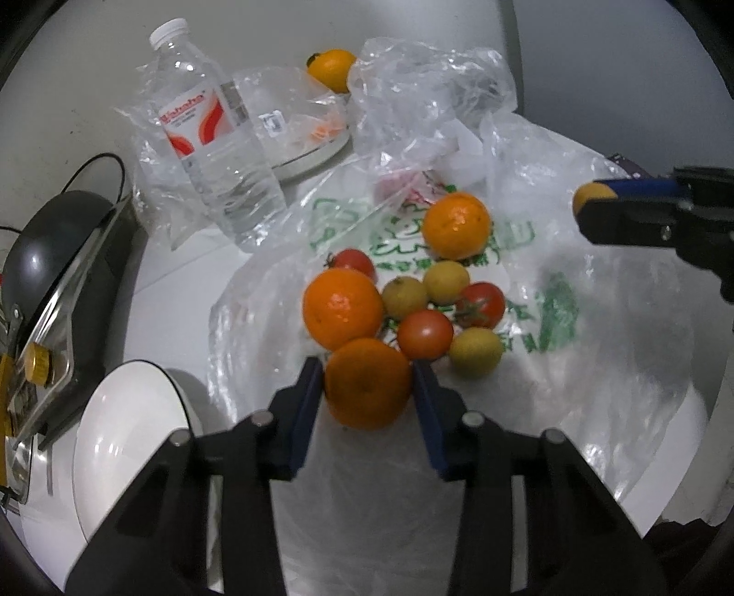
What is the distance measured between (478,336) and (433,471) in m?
0.065

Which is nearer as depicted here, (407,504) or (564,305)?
(407,504)

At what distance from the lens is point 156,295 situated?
0.829 feet

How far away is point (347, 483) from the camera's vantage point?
110mm

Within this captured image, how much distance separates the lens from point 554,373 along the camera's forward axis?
11.8 cm

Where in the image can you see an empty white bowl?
(124, 440)

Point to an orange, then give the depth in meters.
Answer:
[367,385], 0.106 meters

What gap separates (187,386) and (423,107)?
0.891 feet

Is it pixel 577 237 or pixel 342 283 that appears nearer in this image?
pixel 342 283

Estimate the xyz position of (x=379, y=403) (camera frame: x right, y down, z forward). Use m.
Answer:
(0.006, 0.042, 0.105)

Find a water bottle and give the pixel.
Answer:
[216,137]

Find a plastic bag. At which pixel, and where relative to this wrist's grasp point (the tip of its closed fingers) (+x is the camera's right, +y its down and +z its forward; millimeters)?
(574, 293), offset (130, -37, 8)

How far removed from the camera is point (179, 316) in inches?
8.58

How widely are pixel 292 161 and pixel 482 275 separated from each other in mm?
236

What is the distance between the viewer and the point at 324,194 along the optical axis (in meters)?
0.192

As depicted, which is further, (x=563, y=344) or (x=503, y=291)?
(x=503, y=291)

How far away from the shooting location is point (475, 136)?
0.186 metres

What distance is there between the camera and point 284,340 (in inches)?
6.26

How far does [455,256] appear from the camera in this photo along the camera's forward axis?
0.165 m

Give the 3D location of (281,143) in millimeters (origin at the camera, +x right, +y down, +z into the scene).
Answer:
(-94, -174, 276)
